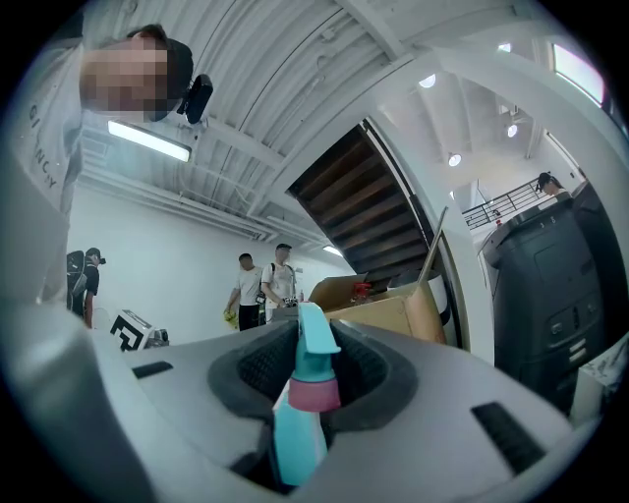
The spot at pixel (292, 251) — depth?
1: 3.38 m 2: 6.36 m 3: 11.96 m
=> 1
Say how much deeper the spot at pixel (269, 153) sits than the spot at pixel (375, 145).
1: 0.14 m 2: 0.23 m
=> 2
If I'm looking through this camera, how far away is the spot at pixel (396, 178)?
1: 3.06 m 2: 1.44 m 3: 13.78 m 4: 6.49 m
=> 2
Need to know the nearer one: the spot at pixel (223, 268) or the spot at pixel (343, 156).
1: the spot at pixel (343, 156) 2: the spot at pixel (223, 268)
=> 1
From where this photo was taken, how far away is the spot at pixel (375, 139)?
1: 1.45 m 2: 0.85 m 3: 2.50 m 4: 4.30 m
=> 1
